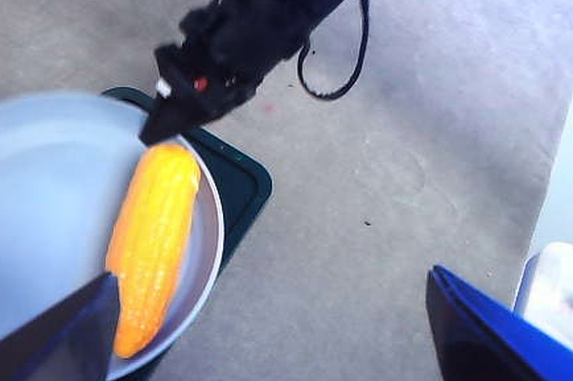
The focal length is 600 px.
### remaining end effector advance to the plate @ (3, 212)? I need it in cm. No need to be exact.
26

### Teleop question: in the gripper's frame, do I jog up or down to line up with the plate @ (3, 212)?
down

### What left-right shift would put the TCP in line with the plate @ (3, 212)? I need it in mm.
186 to the left

